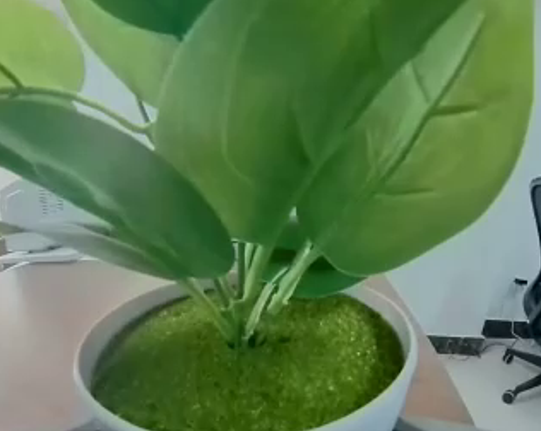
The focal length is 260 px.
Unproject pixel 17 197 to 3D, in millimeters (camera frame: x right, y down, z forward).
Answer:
(-785, -114, 635)

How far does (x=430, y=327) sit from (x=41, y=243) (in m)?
1.784

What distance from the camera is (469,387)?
3.127ft

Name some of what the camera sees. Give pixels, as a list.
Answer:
- pot (245,423)

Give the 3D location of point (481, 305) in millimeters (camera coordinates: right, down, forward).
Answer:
(1181, 414, 1166)

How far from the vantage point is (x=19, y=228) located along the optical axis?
66.4cm

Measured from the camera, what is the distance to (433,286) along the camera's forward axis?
1198 mm

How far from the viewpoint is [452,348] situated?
47.12 inches

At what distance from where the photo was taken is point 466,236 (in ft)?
3.816

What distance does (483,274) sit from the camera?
3.800 ft

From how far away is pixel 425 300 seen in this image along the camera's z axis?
3.963 ft

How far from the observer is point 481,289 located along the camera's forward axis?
1.162 metres

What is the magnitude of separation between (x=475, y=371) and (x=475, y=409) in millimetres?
294
